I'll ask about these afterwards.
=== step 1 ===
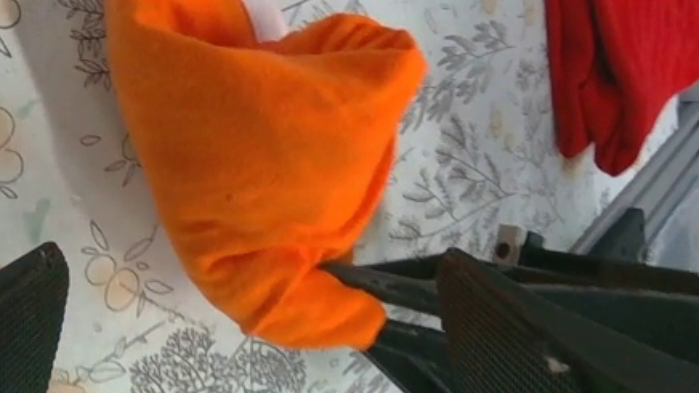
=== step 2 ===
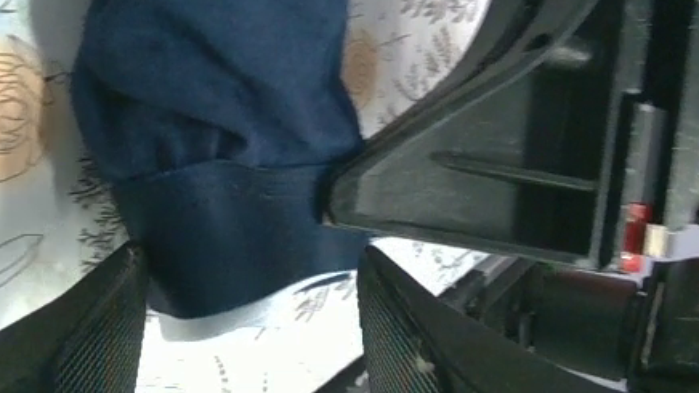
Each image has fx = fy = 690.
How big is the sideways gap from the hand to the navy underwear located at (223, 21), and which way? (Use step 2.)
0.3 inches left
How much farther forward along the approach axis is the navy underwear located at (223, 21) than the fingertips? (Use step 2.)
1.6 inches
